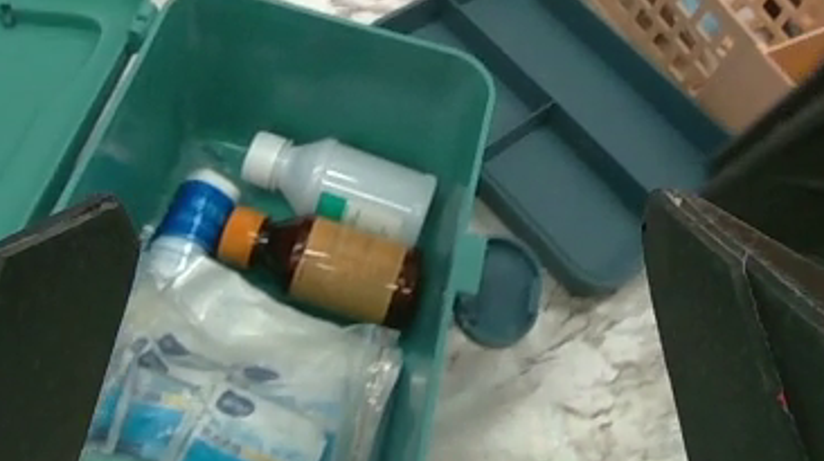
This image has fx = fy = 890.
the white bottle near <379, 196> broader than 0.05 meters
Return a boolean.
false

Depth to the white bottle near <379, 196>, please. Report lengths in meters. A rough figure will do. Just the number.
0.46

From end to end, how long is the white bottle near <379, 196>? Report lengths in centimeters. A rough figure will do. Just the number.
10

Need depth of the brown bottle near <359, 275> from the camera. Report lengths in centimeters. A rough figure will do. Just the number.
43

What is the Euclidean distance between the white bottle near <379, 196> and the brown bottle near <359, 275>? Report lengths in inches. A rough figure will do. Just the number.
2

